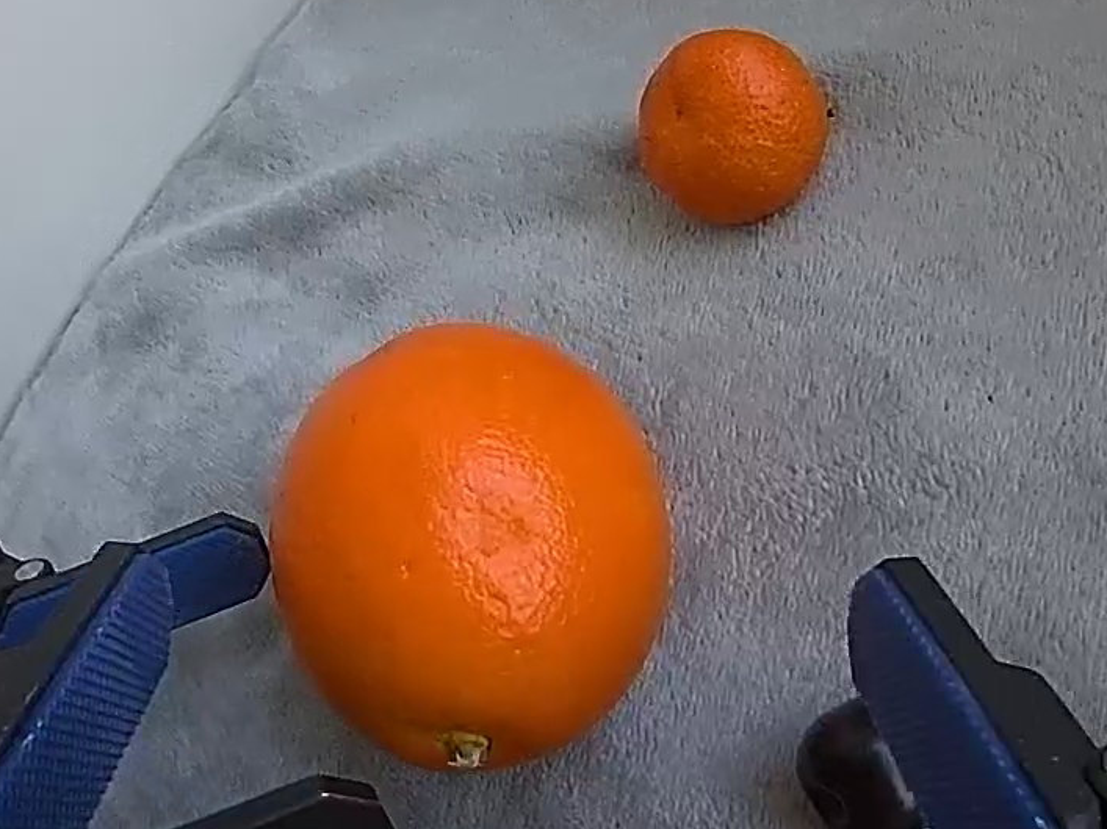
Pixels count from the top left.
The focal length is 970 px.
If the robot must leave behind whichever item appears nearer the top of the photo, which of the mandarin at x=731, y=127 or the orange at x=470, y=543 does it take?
the orange

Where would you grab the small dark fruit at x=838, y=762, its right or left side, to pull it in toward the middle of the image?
left

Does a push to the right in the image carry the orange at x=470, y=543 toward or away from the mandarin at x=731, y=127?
toward

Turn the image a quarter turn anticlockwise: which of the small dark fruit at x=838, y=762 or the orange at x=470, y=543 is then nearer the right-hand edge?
the small dark fruit

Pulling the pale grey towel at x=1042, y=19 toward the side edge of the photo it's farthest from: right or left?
left

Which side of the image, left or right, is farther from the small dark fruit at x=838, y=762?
left

